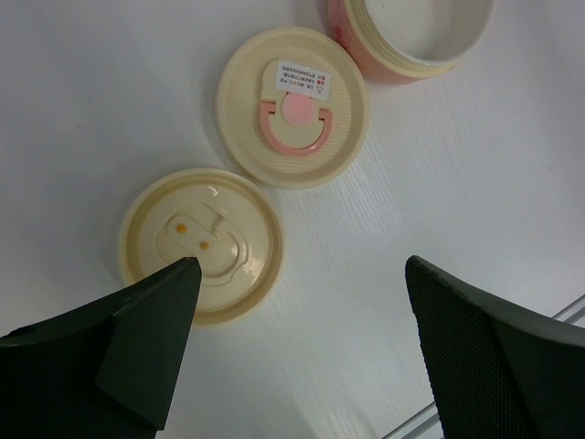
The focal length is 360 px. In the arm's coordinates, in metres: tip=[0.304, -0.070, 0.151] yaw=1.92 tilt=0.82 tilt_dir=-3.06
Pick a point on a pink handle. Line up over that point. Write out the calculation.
Pink handle: pixel (267, 107)
Going straight down, the gripper lands at: (256, 231)
Error right in the picture ≈ 0.007 m
Error up in the picture ≈ 0.090 m
Picture right, in the arm's axes = (cos(yaw), sin(yaw)) = (cos(1.92), sin(1.92)) = (-0.342, 0.940)
Picture up, in the arm's axes = (-sin(yaw), cos(yaw)) = (-0.940, -0.342)
Move = error right · picture right + error up · picture up = 0.007 · (-0.342, 0.940) + 0.090 · (-0.940, -0.342) = (-0.087, -0.024) m
New position = tip + move = (0.304, -0.070) + (-0.087, -0.024) = (0.217, -0.094) m
Length of the move = √((-0.087)² + (-0.024)²) = 0.090 m
Lined up already (within 0.02 m)? 0.090 ≥ 0.02, so no
